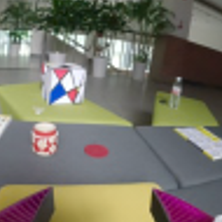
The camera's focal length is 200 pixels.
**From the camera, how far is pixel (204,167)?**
0.74 m

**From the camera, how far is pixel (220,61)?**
5.46 m

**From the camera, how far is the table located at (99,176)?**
0.61 m

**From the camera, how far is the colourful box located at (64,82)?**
1.11 m

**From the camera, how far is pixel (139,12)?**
3.96 m

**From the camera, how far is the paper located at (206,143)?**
0.93 m

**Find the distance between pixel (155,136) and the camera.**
0.96 m

